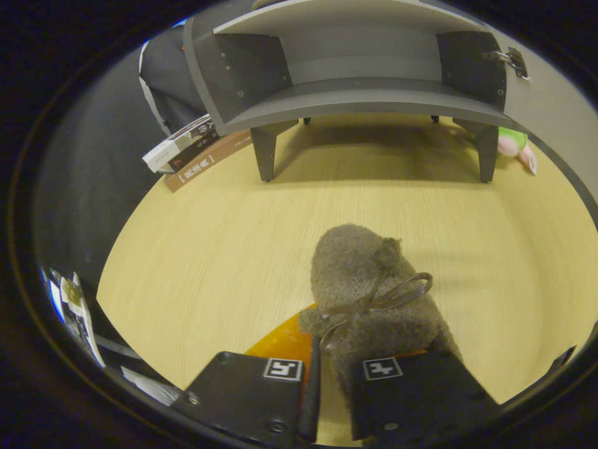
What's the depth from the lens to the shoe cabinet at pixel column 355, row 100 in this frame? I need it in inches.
Approximately 7.1 in.
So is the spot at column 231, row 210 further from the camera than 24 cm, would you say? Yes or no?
yes
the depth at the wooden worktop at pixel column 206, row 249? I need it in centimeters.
About 25.8 cm.
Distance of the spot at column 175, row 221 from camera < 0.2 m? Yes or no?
no
